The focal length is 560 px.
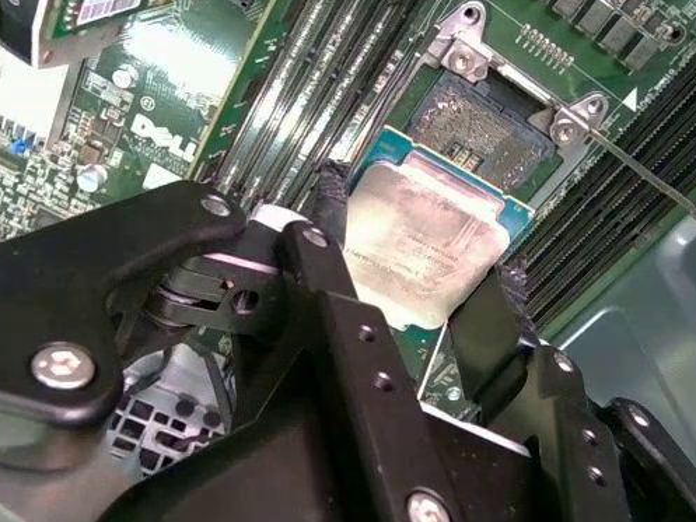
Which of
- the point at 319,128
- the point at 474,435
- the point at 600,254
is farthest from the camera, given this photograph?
the point at 600,254

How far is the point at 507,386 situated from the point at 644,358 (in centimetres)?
11.7

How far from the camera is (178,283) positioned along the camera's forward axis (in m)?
0.10

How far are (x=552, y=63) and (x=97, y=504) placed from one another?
7.45 inches

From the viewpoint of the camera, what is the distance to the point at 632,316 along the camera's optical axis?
22.2cm

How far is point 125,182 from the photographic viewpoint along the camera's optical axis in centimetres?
22.9

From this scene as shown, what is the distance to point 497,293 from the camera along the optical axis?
140 millimetres

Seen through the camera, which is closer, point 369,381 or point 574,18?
point 369,381

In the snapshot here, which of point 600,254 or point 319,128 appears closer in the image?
point 319,128

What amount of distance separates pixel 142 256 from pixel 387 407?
43 mm

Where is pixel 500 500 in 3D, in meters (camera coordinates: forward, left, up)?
(0.078, -0.022, -0.035)

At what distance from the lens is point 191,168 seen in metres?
0.19

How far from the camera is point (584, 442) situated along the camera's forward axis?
89 millimetres

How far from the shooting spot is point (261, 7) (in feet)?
0.62

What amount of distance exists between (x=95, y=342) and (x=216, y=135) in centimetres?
13.2

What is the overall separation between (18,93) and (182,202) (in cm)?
14.2

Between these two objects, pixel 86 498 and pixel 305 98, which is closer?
pixel 86 498

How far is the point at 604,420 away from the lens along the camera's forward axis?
0.11m

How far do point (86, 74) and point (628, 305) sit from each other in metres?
0.23

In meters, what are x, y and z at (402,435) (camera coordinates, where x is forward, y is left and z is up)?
(0.069, -0.007, -0.022)

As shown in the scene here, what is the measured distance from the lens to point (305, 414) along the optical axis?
75 mm

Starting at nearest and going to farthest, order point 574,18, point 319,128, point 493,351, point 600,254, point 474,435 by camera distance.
point 474,435 < point 493,351 < point 574,18 < point 319,128 < point 600,254

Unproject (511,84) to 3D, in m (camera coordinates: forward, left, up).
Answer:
(0.195, -0.057, 0.062)
